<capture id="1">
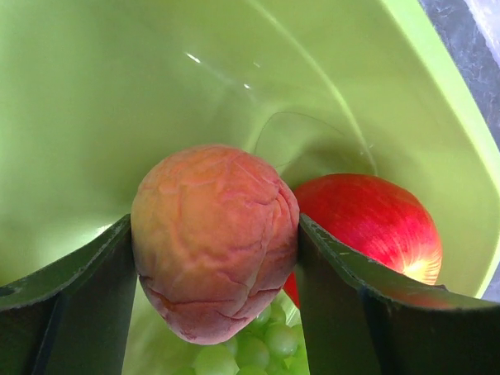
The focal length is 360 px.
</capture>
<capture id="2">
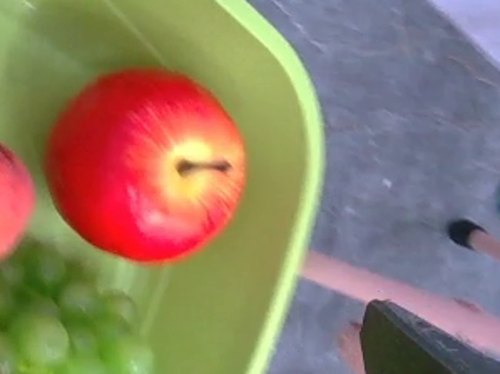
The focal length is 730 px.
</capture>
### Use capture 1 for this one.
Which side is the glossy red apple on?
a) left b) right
b) right

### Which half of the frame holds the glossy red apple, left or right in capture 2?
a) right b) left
b) left

